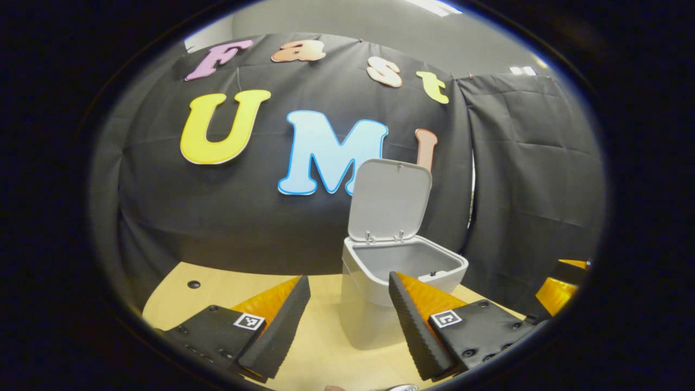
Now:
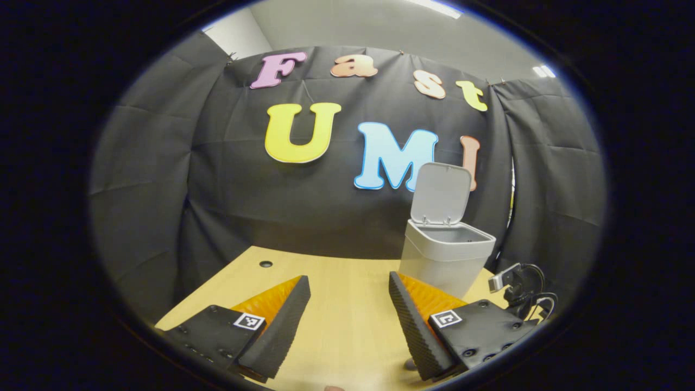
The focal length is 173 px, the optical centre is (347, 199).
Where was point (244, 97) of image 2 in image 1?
[175, 90]
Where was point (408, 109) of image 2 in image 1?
[353, 97]
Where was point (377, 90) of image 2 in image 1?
[320, 75]
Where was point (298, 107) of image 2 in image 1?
[223, 97]
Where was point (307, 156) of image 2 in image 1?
[223, 155]
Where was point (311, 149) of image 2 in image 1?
[228, 146]
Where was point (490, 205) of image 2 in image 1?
[448, 205]
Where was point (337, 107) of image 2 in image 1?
[266, 95]
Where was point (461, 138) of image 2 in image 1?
[417, 131]
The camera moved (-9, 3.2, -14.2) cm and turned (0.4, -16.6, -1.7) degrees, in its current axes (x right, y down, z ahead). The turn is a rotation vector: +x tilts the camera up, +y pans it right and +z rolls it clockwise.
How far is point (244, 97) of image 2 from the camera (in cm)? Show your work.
In image 1: (175, 90)
Lens distortion: too large to triangulate
Estimated depth ≈ 61.6 cm
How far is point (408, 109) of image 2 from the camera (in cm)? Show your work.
In image 1: (353, 97)
Lens distortion: too large to triangulate
Estimated depth ≈ 69.7 cm
